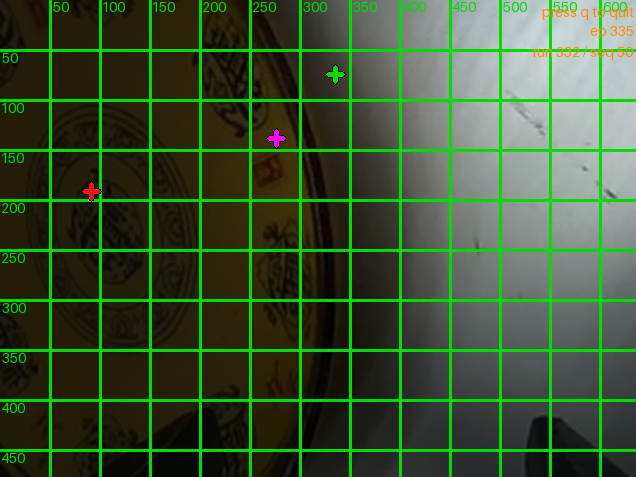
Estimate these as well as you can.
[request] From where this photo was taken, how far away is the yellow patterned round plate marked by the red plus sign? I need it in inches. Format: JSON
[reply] {"value_in": 8.3}
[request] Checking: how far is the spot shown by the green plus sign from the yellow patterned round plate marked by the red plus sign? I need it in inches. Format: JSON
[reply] {"value_in": 2.7}
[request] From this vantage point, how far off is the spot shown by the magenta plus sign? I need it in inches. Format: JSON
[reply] {"value_in": 6.9}
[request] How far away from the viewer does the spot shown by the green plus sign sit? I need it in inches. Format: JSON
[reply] {"value_in": 6.7}
